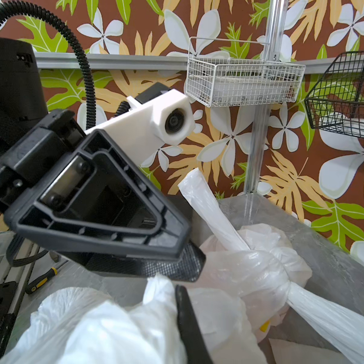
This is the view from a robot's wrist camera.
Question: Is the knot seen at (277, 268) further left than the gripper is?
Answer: No

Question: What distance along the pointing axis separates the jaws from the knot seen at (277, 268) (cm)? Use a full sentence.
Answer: The gripper's remaining advance to be level with the knot seen at (277, 268) is 11.9 cm.

